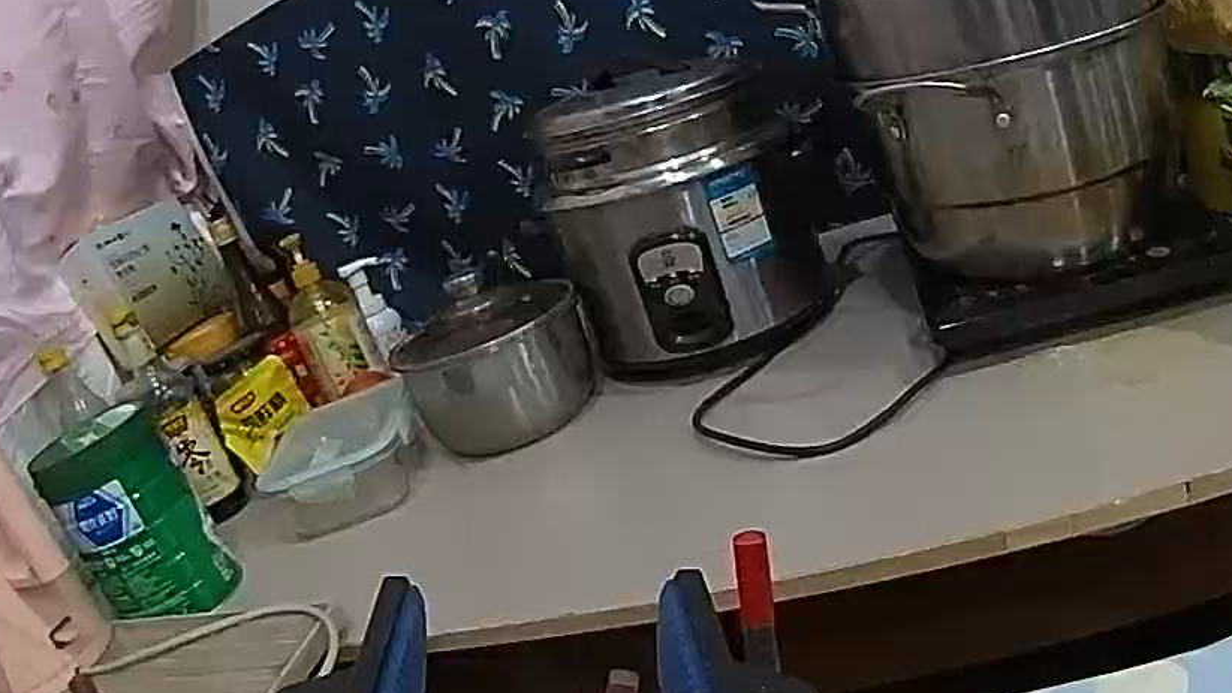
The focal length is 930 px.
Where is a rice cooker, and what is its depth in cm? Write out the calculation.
Location: (687, 246)
Edge pixels: (561, 250), (792, 187)
Apparent size = √((792 − 561)² + (250 − 187)²) = 239 px
Physical size ≈ 21.6 cm
Distance = focal length × physical size / apparent size = 930 × 21.6 / 239 = 84.1 cm
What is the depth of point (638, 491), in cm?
68.9
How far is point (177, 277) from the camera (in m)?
1.115
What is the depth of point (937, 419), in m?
0.605
